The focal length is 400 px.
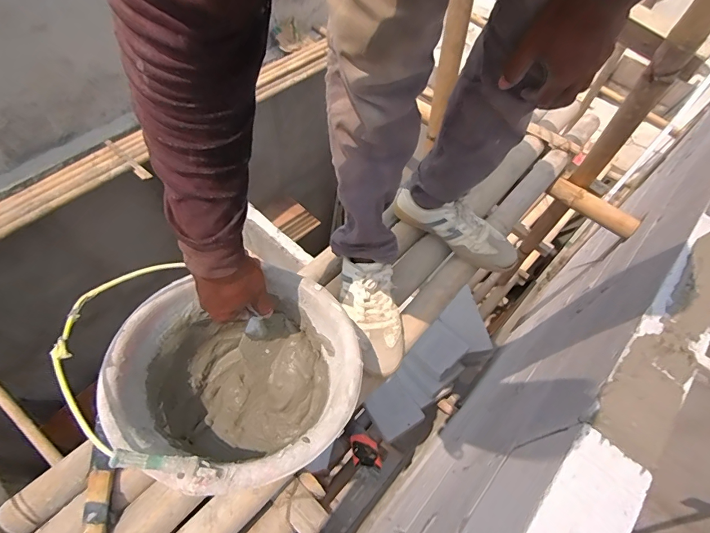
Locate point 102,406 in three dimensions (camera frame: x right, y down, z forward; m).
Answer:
(-0.279, 0.154, 0.438)

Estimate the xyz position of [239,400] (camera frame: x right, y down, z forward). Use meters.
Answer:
(-0.177, 0.205, 0.607)

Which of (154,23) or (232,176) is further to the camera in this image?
(232,176)

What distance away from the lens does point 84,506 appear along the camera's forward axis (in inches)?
21.01

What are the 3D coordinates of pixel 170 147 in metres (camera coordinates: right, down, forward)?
(-0.154, -0.099, 0.331)

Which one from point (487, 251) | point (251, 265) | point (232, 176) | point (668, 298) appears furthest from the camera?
point (487, 251)

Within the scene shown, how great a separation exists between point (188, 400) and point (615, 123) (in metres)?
1.025

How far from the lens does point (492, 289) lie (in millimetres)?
2181

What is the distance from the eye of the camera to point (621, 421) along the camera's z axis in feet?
1.396

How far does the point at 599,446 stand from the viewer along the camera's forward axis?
0.408 metres

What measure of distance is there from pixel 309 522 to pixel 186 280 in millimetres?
406

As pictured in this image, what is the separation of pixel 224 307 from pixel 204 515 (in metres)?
0.318

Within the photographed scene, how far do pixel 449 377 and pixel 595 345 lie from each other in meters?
1.187

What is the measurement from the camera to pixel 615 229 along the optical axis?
106.4cm

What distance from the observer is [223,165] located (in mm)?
353

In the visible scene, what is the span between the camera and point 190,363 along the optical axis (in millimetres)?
599

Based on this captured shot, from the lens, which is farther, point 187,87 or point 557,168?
point 557,168

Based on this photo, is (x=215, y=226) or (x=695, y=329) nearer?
(x=215, y=226)

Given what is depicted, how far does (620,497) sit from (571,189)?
895mm

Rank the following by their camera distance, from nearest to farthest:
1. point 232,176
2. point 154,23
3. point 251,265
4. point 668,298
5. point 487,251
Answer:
point 154,23 < point 232,176 < point 251,265 < point 668,298 < point 487,251

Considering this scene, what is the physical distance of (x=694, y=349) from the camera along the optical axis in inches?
18.75

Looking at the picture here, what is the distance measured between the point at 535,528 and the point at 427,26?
0.509 meters

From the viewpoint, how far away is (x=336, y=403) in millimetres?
461
